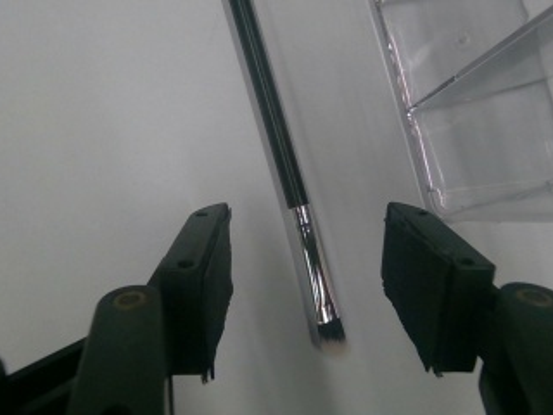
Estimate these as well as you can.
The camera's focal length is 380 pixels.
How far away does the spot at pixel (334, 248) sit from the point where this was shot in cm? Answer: 14
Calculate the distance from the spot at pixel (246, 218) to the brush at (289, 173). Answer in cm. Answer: 2
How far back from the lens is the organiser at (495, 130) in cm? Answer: 14
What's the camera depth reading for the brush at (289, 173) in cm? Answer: 13
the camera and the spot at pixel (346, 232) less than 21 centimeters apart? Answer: Yep
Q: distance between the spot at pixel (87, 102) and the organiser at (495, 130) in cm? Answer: 15
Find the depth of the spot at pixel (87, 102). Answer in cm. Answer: 13
